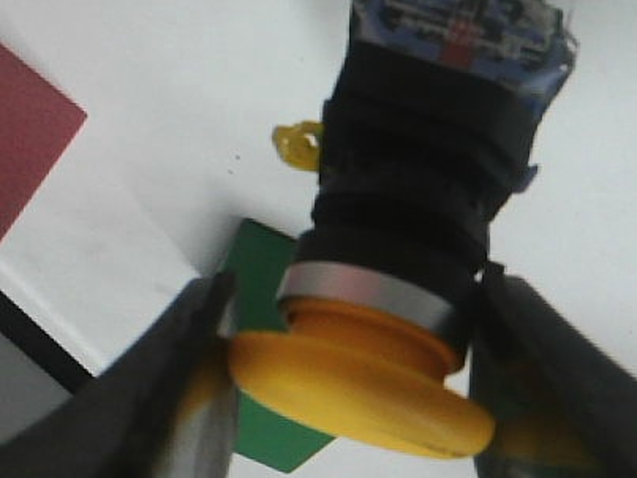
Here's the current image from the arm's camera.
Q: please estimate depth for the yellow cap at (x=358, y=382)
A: 9.5 centimeters
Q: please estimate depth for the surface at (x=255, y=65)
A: 18.7 centimeters
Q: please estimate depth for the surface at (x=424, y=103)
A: 11.3 centimeters
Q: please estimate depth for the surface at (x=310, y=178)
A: 21.4 centimeters
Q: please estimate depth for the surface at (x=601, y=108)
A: 16.3 centimeters
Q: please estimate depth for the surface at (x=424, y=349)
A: 10.8 centimeters
